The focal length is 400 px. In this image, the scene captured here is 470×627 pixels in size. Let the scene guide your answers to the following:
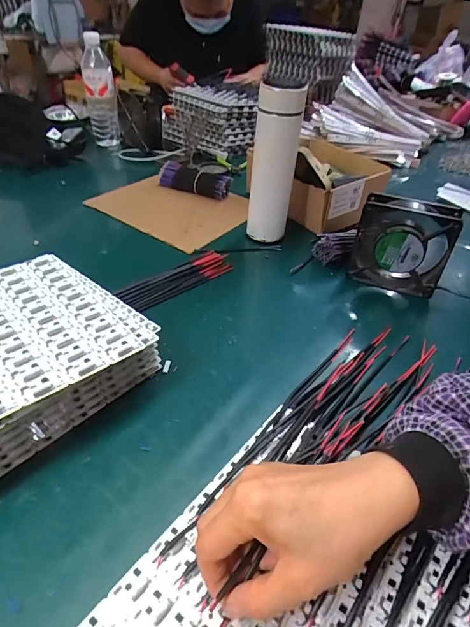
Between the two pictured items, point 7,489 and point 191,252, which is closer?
point 7,489

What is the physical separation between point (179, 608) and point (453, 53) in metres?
2.454

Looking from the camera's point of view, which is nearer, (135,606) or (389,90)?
(135,606)

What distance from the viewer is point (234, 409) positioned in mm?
389

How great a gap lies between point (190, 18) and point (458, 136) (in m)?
0.933

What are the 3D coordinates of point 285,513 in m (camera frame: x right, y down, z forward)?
(0.028, 0.112, 0.221)

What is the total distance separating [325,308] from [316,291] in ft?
0.122

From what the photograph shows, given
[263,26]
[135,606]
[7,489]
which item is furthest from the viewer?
[263,26]

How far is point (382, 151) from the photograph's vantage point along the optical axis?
39.14 inches

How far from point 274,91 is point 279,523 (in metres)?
0.487

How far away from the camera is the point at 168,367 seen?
42.0 cm

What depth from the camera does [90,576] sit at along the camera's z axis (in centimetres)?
26.8

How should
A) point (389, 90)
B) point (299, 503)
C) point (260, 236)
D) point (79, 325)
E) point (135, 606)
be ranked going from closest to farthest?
point (299, 503) → point (135, 606) → point (79, 325) → point (260, 236) → point (389, 90)

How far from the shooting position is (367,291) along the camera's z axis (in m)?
0.563

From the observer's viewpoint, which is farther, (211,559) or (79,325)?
(79,325)

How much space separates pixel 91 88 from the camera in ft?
2.823

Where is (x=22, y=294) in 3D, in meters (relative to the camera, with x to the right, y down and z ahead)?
(-0.210, -0.019, 0.391)

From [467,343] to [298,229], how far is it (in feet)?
1.033

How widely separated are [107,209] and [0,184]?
320 mm

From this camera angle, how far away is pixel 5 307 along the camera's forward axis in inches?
14.74

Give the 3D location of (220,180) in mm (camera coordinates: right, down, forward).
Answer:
(-26, -245, 726)

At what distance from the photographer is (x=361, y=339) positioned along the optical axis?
47.4 cm

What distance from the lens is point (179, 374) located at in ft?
1.360
